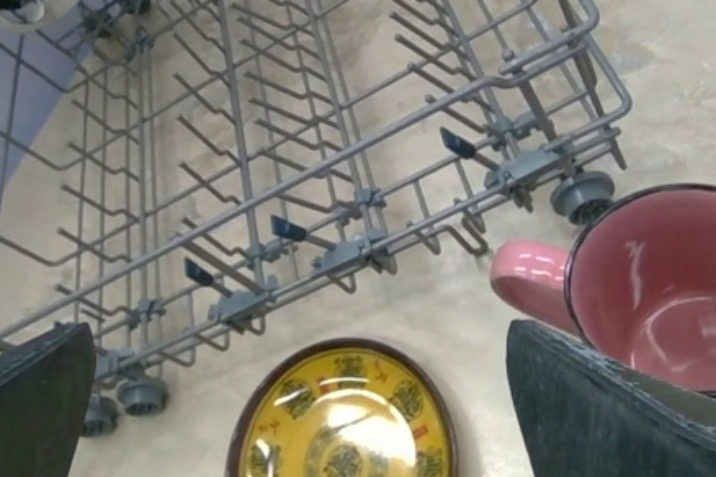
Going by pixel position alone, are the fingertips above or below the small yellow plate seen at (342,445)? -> above
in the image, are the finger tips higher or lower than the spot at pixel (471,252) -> lower
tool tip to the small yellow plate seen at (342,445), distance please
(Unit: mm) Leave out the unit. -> 316
